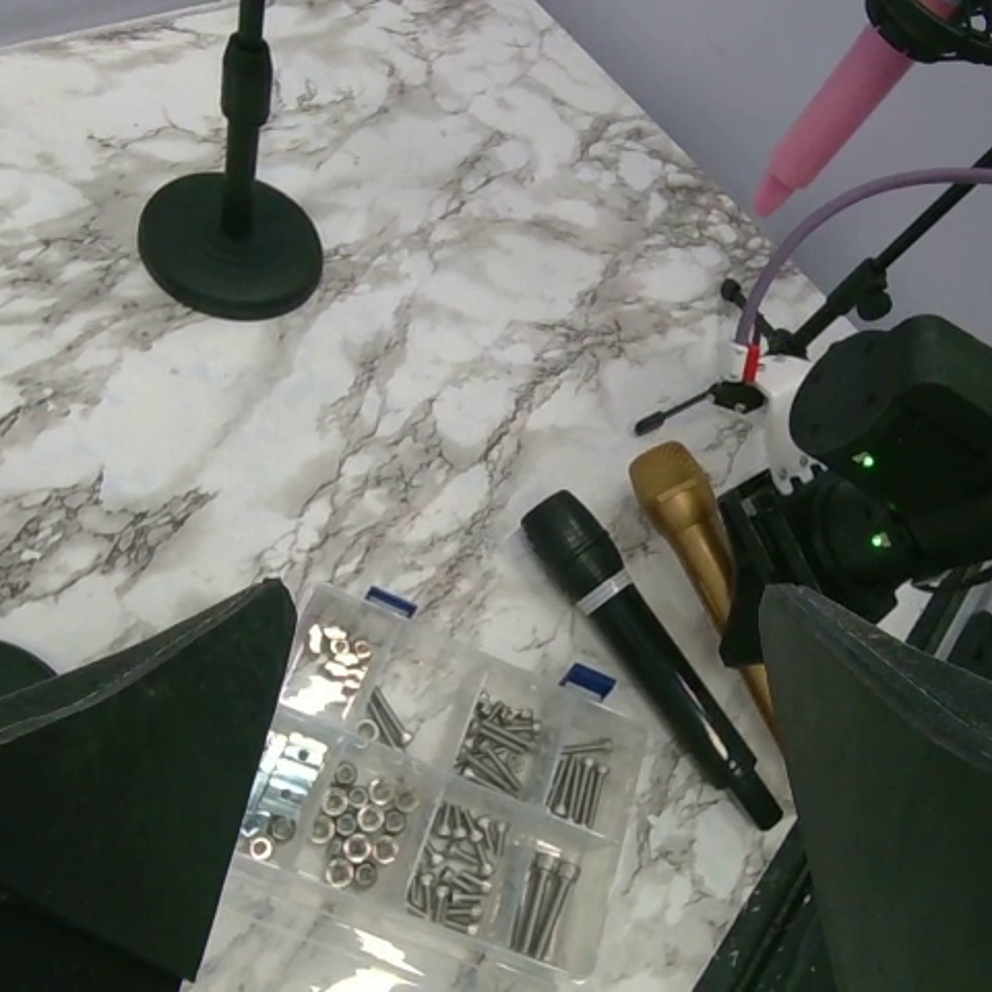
If the hand sits mid-frame, which side of it, left or right, has more room to spare because of the gold microphone near x=672, y=486?
left

Which direction, left or right, in the image should the black microphone near x=575, y=548 be carried to place it onto the pink microphone near x=871, y=71?
right

Which way would a fan aimed from the black microphone near x=575, y=548 at the pink microphone near x=871, y=71 push the air, left or right as seen by the camera?
right

In a list sorted by increasing x-coordinate, would an object exactly at the image centre come before or after the gold microphone near x=672, y=486?
before

